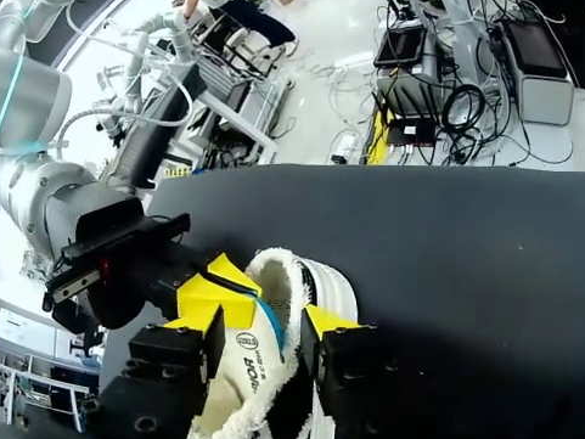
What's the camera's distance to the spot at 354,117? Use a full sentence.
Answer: The photo places the spot at 354,117 at a depth of 131.0 centimeters.
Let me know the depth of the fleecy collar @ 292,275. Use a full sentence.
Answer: The fleecy collar @ 292,275 is at a depth of 14.4 centimeters.
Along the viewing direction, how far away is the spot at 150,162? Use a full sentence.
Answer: In this image, the depth of the spot at 150,162 is roughly 104.7 centimeters.
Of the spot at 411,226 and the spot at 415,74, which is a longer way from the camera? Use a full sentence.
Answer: Between the spot at 415,74 and the spot at 411,226, the one that lies farther from the camera is the spot at 415,74.
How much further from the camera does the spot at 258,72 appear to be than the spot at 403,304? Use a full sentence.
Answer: The depth of the spot at 258,72 exceeds that of the spot at 403,304 by 178.0 centimeters.
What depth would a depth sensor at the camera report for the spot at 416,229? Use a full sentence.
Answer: The distance from the camera to the spot at 416,229 is 15.4 centimeters.
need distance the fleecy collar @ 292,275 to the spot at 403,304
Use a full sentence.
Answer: Measured point to point, the fleecy collar @ 292,275 and the spot at 403,304 are 7.2 centimeters apart.
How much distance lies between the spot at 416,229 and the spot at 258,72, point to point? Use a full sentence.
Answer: The actual distance between the spot at 416,229 and the spot at 258,72 is close to 219.9 centimeters.
